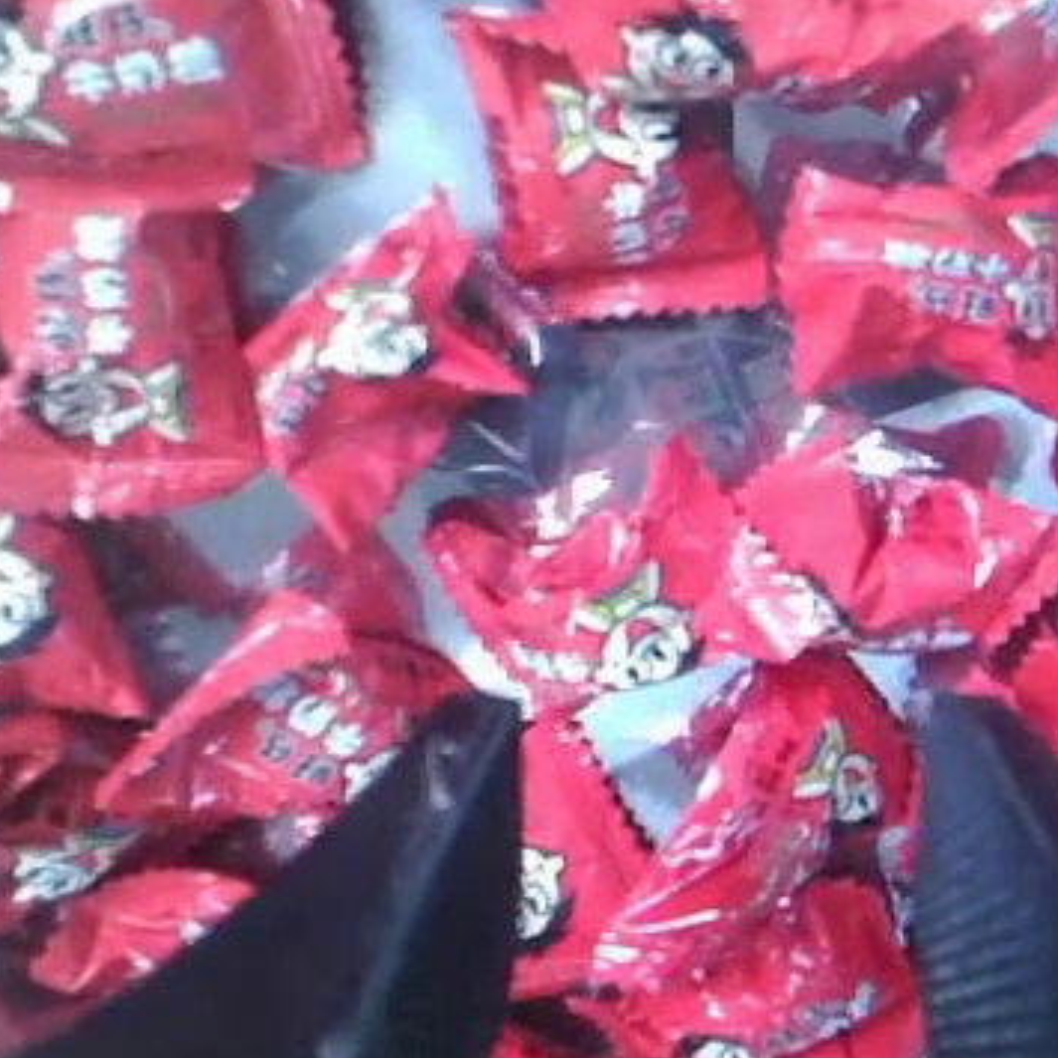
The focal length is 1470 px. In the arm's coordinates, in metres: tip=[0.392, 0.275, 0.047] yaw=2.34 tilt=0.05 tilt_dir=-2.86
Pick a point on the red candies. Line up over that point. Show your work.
Red candies: at (934, 278)
Where the gripper would land: (718, 578)
Offset right in the picture ≈ 0.021 m
Offset up in the picture ≈ 0.034 m
Picture right, in the arm's axes = (cos(yaw), sin(yaw)) = (cos(2.34), sin(2.34)) = (-0.696, 0.718)
Picture up, in the arm's axes = (-sin(yaw), cos(yaw)) = (-0.718, -0.696)
Move = offset right × picture right + offset up × picture up = 0.021 × (-0.696, 0.718) + 0.034 × (-0.718, -0.696) = (-0.039, -0.009) m
New position = tip + move = (0.392, 0.275) + (-0.039, -0.009) = (0.353, 0.266) m
Length of the move = √((-0.039)² + (-0.009)²) = 0.040 m
Lined up before the move (within 0.02 m)? 0.040 ≥ 0.02, so no
